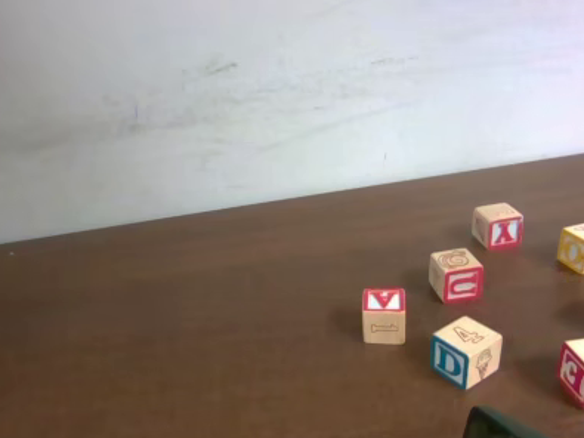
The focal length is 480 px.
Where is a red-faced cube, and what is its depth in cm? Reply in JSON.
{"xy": [457, 273], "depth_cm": 37.4}
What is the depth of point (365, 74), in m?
0.555
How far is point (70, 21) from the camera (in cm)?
53.8
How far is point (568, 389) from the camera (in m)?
0.291
